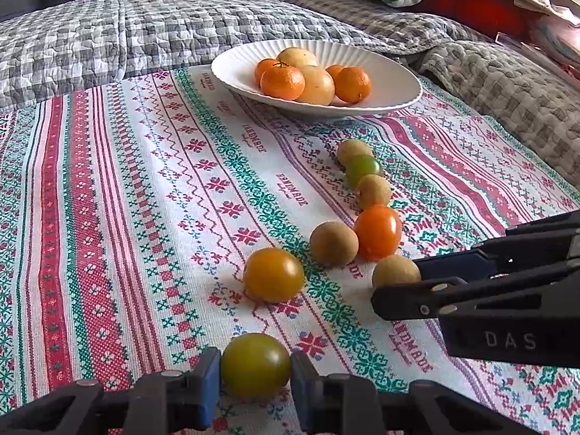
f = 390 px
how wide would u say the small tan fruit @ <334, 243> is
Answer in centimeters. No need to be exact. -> 3 centimeters
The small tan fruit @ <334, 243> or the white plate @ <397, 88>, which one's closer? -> the small tan fruit
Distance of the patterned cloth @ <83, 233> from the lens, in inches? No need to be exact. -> 9 inches
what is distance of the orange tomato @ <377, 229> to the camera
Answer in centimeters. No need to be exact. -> 22 centimeters
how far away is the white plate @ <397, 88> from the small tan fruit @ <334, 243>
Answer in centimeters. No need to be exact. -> 24 centimeters
